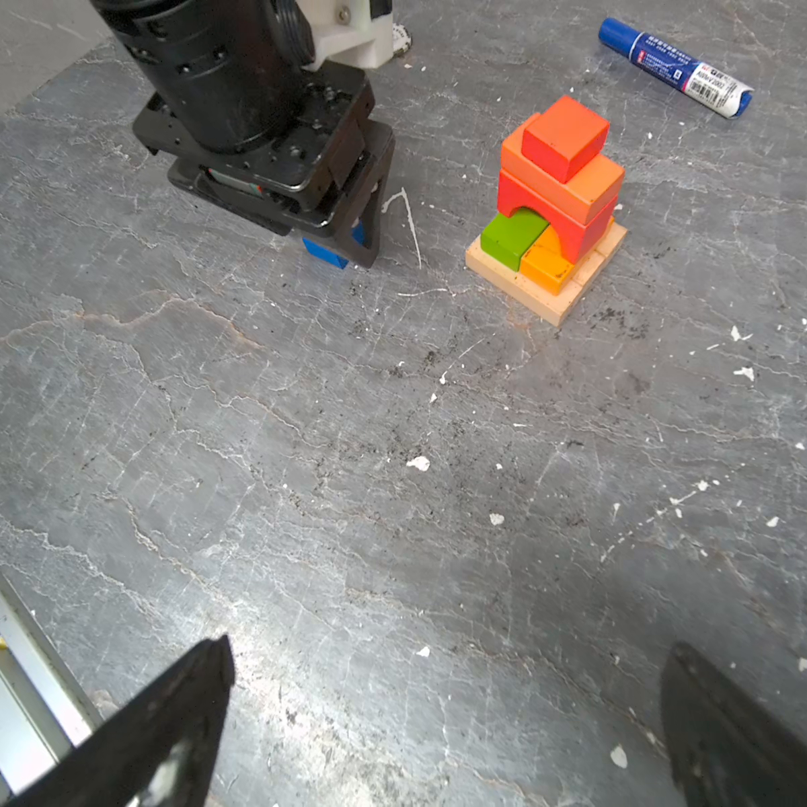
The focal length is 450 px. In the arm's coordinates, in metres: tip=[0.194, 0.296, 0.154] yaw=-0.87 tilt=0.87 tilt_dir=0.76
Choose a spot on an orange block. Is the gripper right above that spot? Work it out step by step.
Orange block: at (564, 138)
Spot straight below the gripper: (459, 631)
Offset right in the image ≈ 0.058 m
Offset up in the image ≈ 0.209 m
Image right, in the arm's axes = (cos(yaw), sin(yaw)) = (cos(-0.87), sin(-0.87)) = (0.645, -0.764)
Image up, in the arm's axes = (-sin(yaw), cos(yaw)) = (0.764, 0.645)
Move = offset right × image right + offset up × image up = 0.058 × (0.645, -0.764) + 0.209 × (0.764, 0.645) = (0.197, 0.090) m
Target = tip + move = (0.194, 0.296) + (0.197, 0.090) = (0.391, 0.386) m
Length of the move = √(0.197² + 0.090²) = 0.217 m
Lined up (within 0.02 m)? 0.217 ≥ 0.02, so no
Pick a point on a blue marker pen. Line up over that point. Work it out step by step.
Blue marker pen: at (708, 85)
Spot straight below the gripper: (459, 631)
Offset right in the image ≈ 0.189 m
Offset up in the image ≈ 0.335 m
Image right, in the arm's axes = (cos(yaw), sin(yaw)) = (cos(-0.87), sin(-0.87)) = (0.645, -0.764)
Image up, in the arm's axes = (-sin(yaw), cos(yaw)) = (0.764, 0.645)
Move = offset right × image right + offset up × image up = 0.189 × (0.645, -0.764) + 0.335 × (0.764, 0.645) = (0.378, 0.072) m
Target = tip + move = (0.194, 0.296) + (0.378, 0.072) = (0.572, 0.368) m
Length of the move = √(0.378² + 0.072²) = 0.385 m
Already lined up (within 0.02 m)? 0.385 ≥ 0.02, so no
